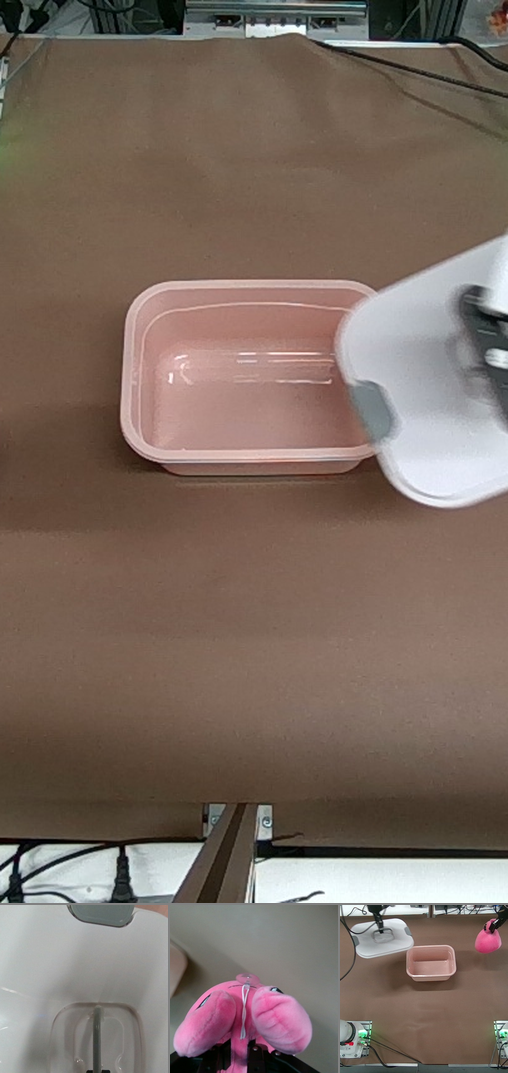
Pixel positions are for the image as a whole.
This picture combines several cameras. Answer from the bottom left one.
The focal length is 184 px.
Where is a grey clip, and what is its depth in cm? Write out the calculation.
Pixel: (100, 908)
Edges: (70, 911), (132, 911)
Size in pixels = 132 - 70 = 62 px
Actual size ≈ 6.0 cm
Depth = focal length × actual size / size in pixels = 184 × 6.0 / 62 = 17.8 cm
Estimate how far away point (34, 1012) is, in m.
0.180
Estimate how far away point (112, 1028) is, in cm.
19.8
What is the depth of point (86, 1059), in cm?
19.0
